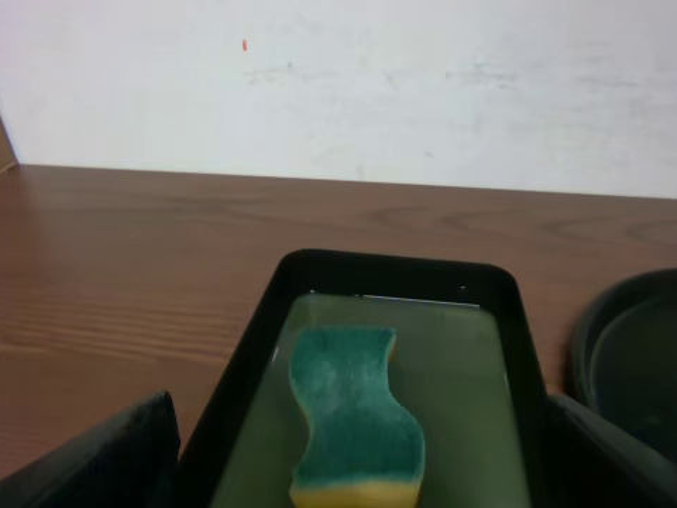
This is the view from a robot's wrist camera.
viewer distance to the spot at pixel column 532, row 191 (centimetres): 58
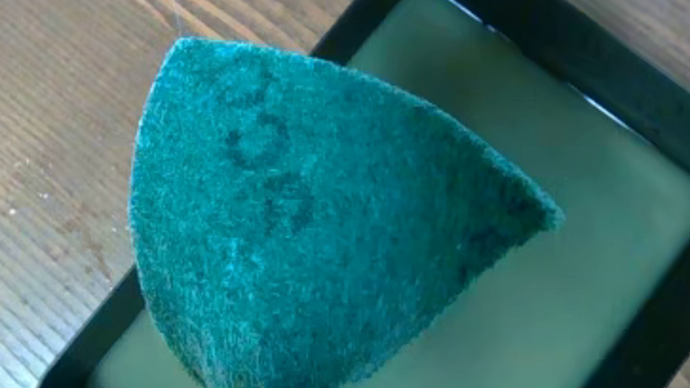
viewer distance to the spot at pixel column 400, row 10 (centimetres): 30
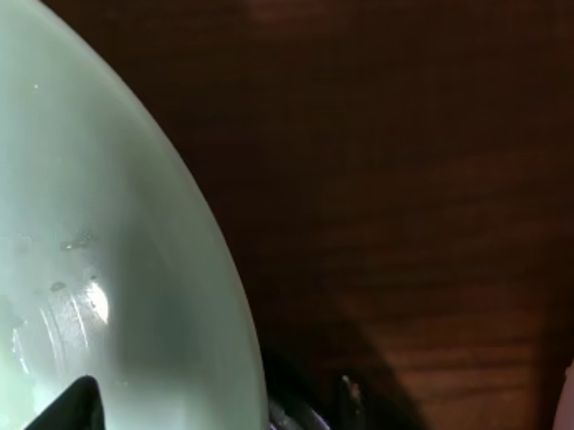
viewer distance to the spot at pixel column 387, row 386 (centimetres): 13
